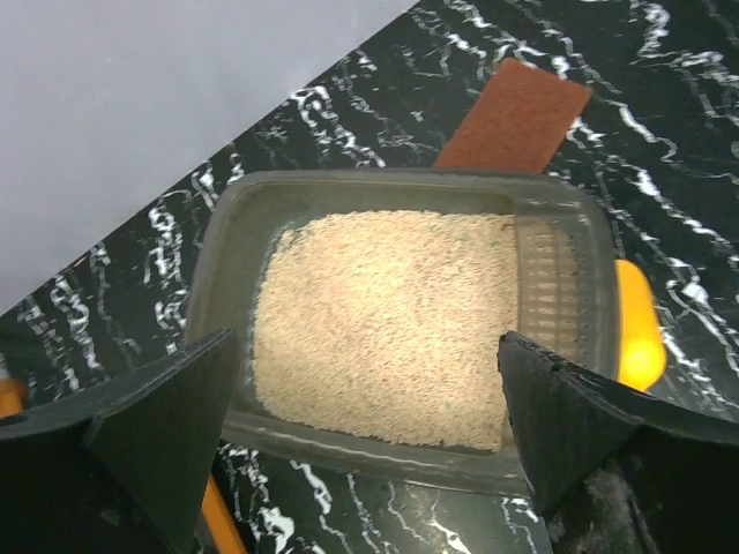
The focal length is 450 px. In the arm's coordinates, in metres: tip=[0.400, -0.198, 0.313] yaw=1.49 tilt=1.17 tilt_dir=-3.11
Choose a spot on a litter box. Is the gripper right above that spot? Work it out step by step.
Litter box: at (381, 186)
Spot straight below the gripper: (442, 388)
Offset right in the image ≈ -0.042 m
Offset up in the image ≈ 0.173 m
Image right, in the arm's axes = (cos(yaw), sin(yaw)) = (cos(1.49), sin(1.49)) = (0.081, 0.997)
Image up, in the arm's axes = (-sin(yaw), cos(yaw)) = (-0.997, 0.081)
Move = offset right * image right + offset up * image up = -0.042 * (0.081, 0.997) + 0.173 * (-0.997, 0.081) = (-0.176, -0.028) m
Target = tip + move = (0.400, -0.198) + (-0.176, -0.028) = (0.224, -0.226) m
Distance to move = sqrt((-0.176)^2 + (-0.028)^2) = 0.178 m
Lined up (within 0.02 m)? 0.178 >= 0.02, so no
